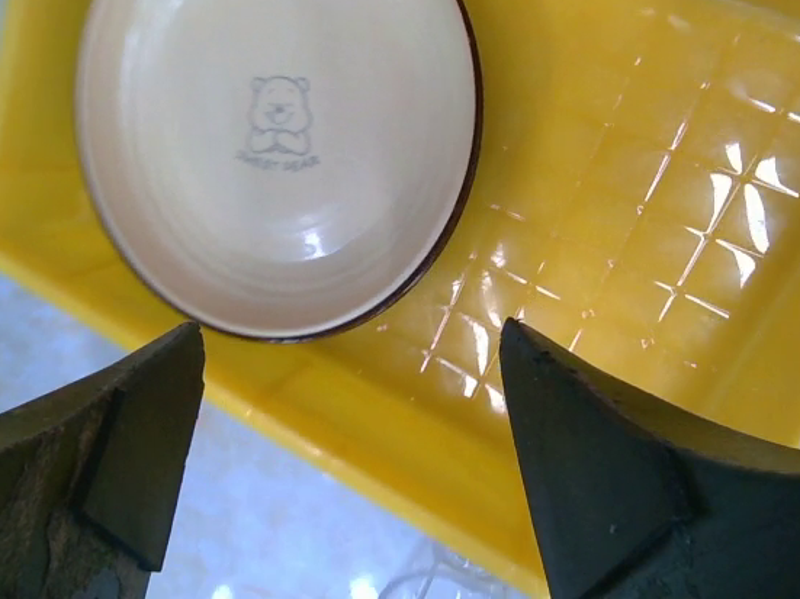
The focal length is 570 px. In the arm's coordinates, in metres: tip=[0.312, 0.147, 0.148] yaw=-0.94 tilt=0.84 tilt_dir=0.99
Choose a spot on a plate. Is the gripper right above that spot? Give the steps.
Plate: at (275, 122)
Where the gripper would land: (458, 273)
Gap right in the image: about -0.085 m
Gap up in the image: about 0.071 m
Image right, in the arm's axes = (cos(yaw), sin(yaw)) = (cos(-0.94), sin(-0.94)) = (0.590, -0.808)
Image up, in the arm's axes = (-sin(yaw), cos(yaw)) = (0.808, 0.590)
Move = gap right * image right + gap up * image up = -0.085 * (0.590, -0.808) + 0.071 * (0.808, 0.590) = (0.007, 0.111) m
Goal = tip + move = (0.312, 0.147) + (0.007, 0.111) = (0.319, 0.258) m
Length of the move = sqrt(0.007^2 + 0.111^2) = 0.111 m
Lined up (within 0.02 m)? 0.111 >= 0.02, so no
